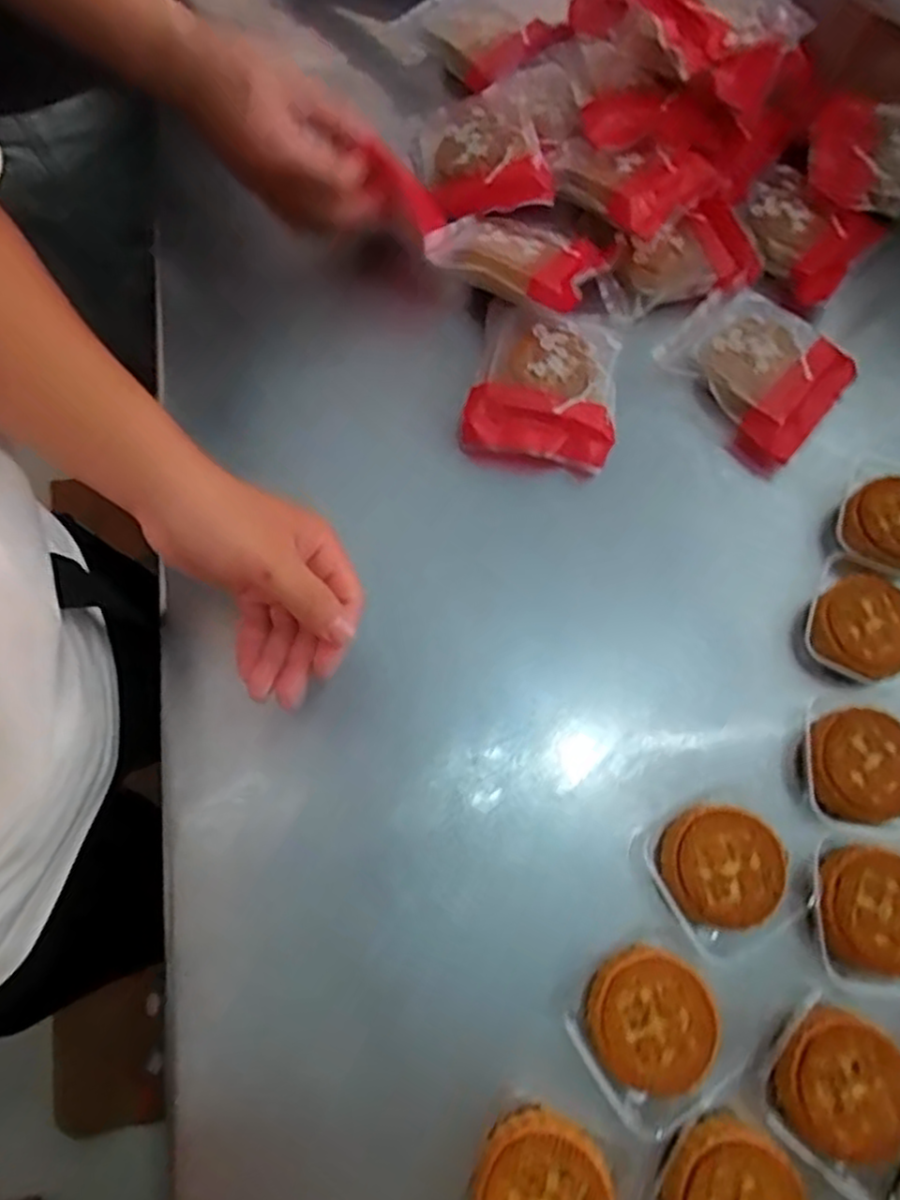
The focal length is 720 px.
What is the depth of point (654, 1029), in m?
0.377
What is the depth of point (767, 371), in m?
0.511
